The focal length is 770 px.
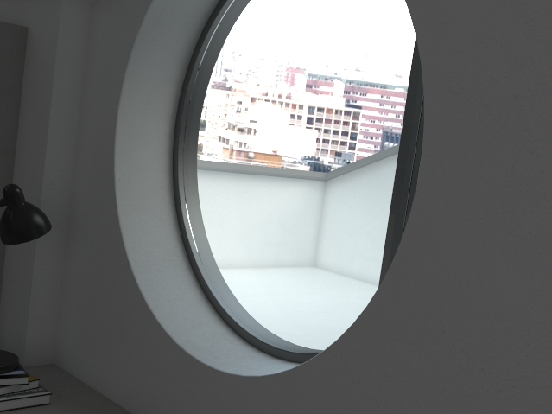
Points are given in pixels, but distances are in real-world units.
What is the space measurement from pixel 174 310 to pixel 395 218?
16939 mm

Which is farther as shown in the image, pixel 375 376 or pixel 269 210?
pixel 269 210

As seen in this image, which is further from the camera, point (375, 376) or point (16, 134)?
point (16, 134)

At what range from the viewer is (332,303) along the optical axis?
21.1 m

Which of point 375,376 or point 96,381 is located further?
point 96,381

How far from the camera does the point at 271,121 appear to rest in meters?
31.4

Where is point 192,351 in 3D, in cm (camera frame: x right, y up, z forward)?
(-28, -48, 259)

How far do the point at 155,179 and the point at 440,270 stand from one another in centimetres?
155

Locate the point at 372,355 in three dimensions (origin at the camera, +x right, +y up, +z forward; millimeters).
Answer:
(251, -386, 1970)

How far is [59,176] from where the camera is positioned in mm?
3151

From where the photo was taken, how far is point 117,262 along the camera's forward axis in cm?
293

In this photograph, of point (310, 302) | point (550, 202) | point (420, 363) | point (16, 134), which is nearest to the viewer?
point (550, 202)

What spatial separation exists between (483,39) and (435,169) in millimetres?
326

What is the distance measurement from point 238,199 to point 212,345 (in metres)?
19.0

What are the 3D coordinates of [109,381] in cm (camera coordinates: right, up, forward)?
(-62, -66, 294)

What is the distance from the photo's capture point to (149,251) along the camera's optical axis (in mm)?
2943

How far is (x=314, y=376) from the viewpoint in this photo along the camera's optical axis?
6.98 ft

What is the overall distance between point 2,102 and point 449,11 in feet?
6.82

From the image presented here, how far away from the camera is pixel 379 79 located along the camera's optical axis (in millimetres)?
31650

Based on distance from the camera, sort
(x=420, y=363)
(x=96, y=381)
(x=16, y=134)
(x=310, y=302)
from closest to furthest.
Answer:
(x=420, y=363), (x=96, y=381), (x=16, y=134), (x=310, y=302)

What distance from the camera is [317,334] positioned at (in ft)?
66.6

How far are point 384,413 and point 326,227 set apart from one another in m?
20.5

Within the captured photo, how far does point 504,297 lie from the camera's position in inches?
66.5
